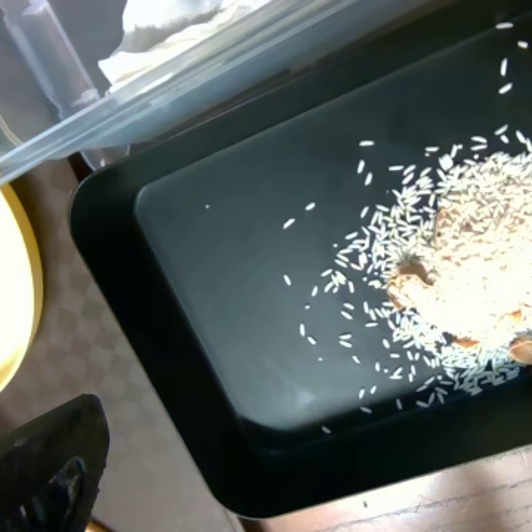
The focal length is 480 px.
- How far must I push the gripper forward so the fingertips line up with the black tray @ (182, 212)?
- About 163 millimeters.
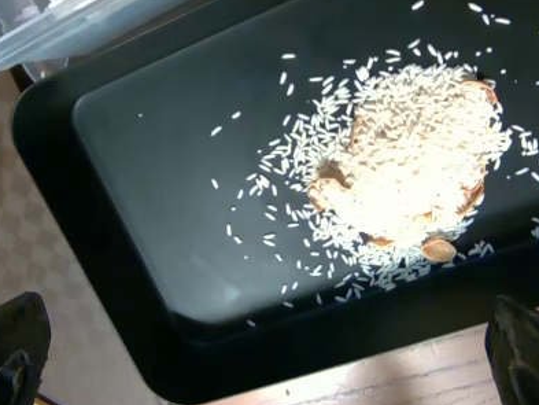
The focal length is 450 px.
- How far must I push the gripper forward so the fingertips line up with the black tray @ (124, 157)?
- About 159 millimeters.
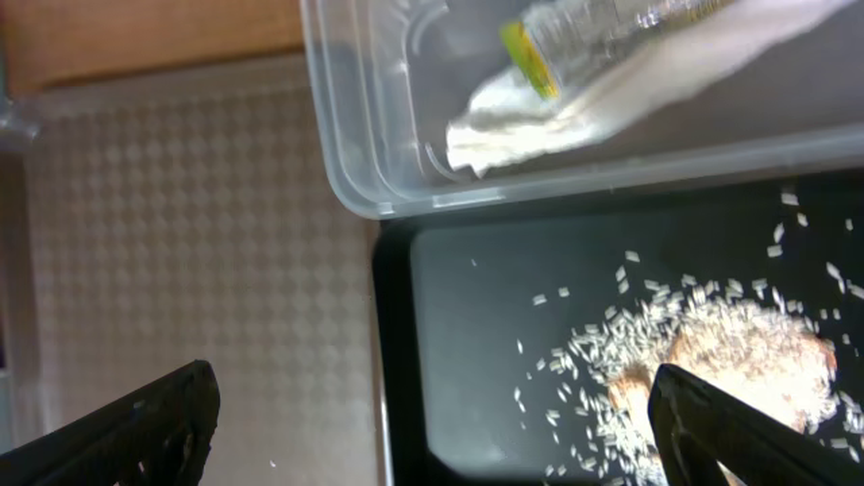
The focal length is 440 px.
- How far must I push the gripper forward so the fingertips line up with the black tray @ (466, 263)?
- About 157 millimeters.
